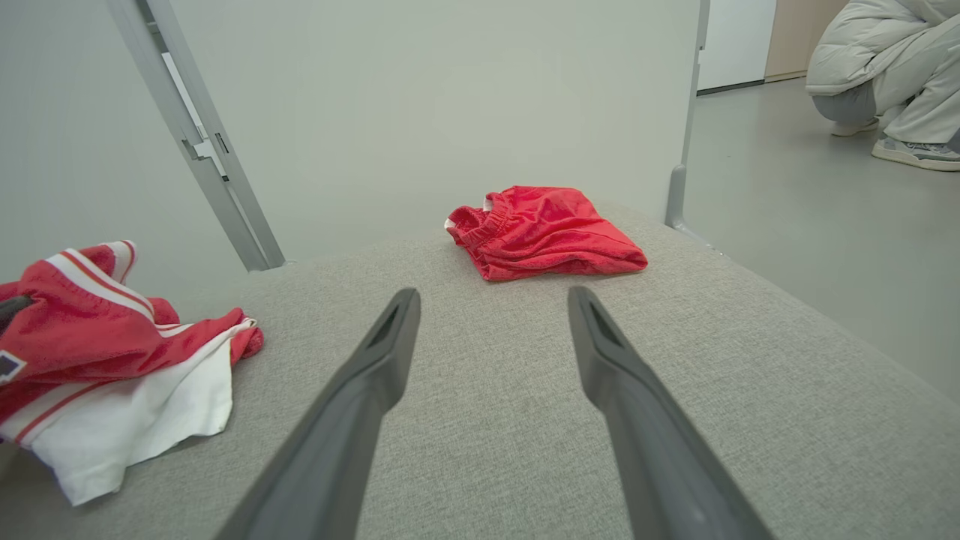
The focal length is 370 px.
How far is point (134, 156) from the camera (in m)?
0.605
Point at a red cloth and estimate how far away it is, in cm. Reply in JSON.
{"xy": [94, 336], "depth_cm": 21.2}
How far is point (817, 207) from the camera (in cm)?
165.8
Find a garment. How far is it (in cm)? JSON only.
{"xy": [115, 373], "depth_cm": 22.5}
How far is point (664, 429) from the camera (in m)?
0.066
